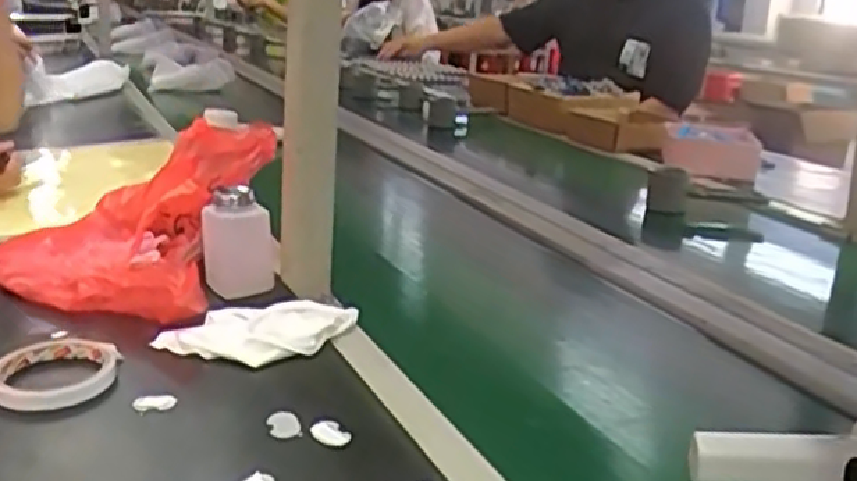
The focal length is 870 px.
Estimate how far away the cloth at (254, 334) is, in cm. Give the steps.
Endpoints: (150, 346), (356, 323)
Physical span: about 17.3 cm
Span in the image = sqrt((356 - 150)^2 + (346 - 323)^2) = 207 px
Distance = focal length * physical span / span in the image = 870 * 17.3 / 207 = 72.7 cm
